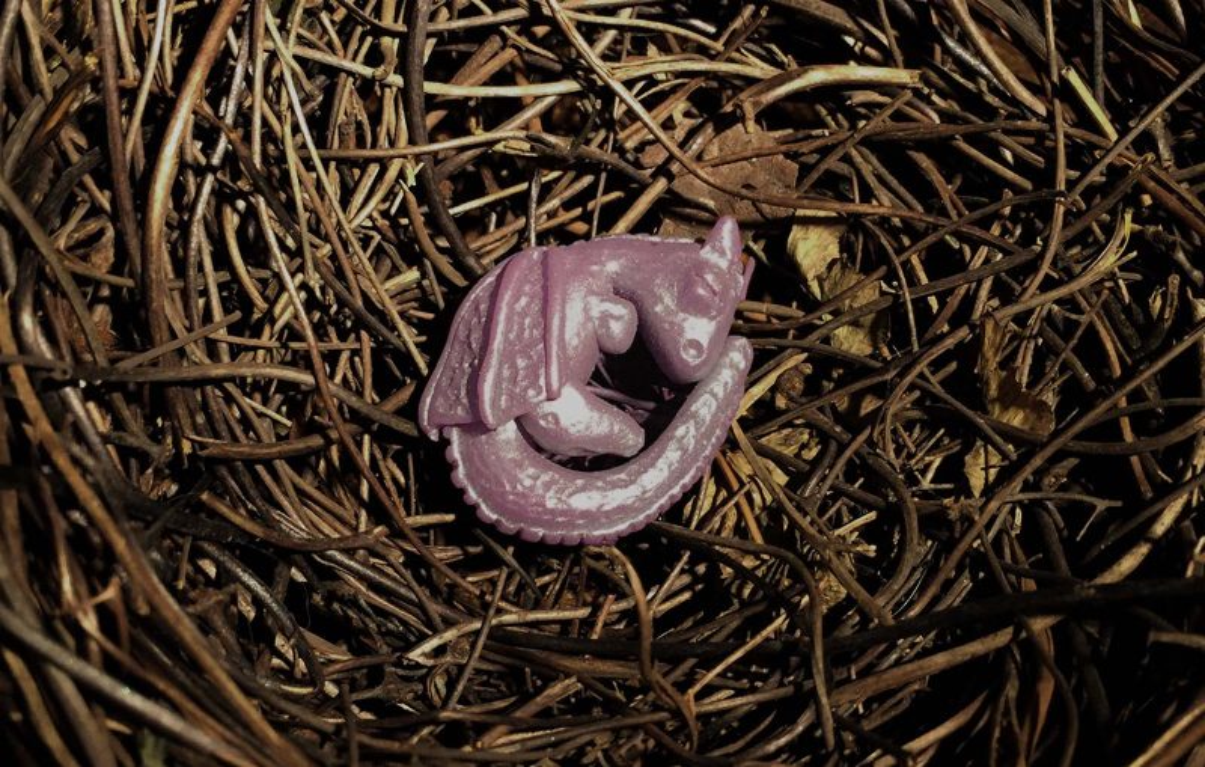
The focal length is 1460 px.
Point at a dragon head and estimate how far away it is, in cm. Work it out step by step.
Location: (693, 302)
Endpoints: (666, 375), (726, 216)
Apparent size = √((726 - 666)² + (375 - 216)²) = 170 px
Real size ≈ 2.2 cm
Distance = focal length · real size / apparent size = 1460 · 2.2 / 170 = 18.9 cm
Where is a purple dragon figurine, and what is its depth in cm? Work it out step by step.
Location: (552, 371)
Endpoints: (464, 495), (738, 238)
Apparent size = √((738 - 464)² + (495 - 238)²) = 376 px
Real size ≈ 4.9 cm
Distance = focal length · real size / apparent size = 1460 · 4.9 / 376 = 19.0 cm
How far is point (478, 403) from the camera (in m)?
0.19
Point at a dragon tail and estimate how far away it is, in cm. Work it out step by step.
Location: (595, 493)
Endpoints: (469, 502), (731, 421)
Apparent size = √((731 - 469)² + (502 - 421)²) = 274 px
Real size ≈ 3.6 cm
Distance = focal length · real size / apparent size = 1460 · 3.6 / 274 = 19.2 cm
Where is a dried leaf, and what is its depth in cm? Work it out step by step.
Location: (814, 249)
Endpoints: (811, 293), (817, 219)
Apparent size = √((817 - 811)² + (293 - 219)²) = 74 px
Real size ≈ 1.1 cm
Distance = focal length · real size / apparent size = 1460 · 1.1 / 74 = 21.7 cm
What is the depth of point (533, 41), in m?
0.21
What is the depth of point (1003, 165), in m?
0.22
